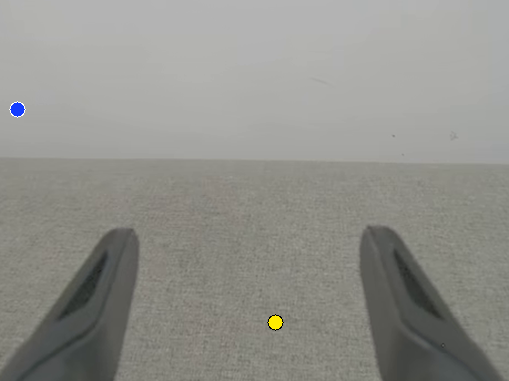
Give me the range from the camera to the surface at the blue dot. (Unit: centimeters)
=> 65.5 cm
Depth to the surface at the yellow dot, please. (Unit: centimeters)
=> 28.2 cm
